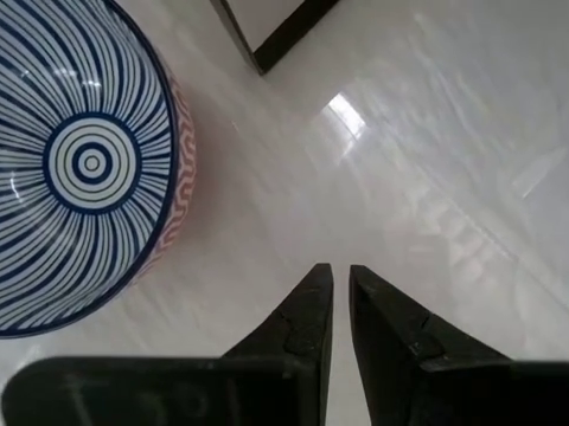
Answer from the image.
Operator: the camera and the surface at 202,237 less than 17in apart? Answer in JSON.
Robot: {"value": true}
Operator: What's the camera's distance to the surface at 217,251? (Unit: inches) Answer in JSON.
Robot: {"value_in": 7.1}
Operator: What's the distance to the surface at 38,107 from the camera position? (Unit: inches) Answer in JSON.
Robot: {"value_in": 7.0}
